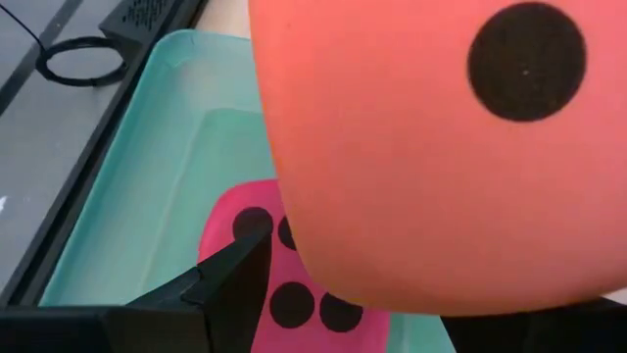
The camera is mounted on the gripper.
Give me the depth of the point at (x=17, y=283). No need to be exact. 19 cm from the camera.
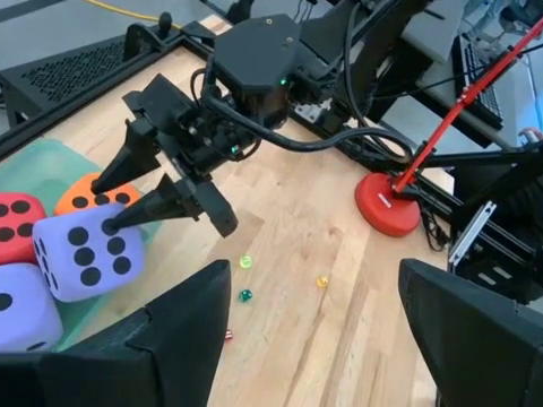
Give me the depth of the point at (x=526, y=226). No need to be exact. 138 cm from the camera.
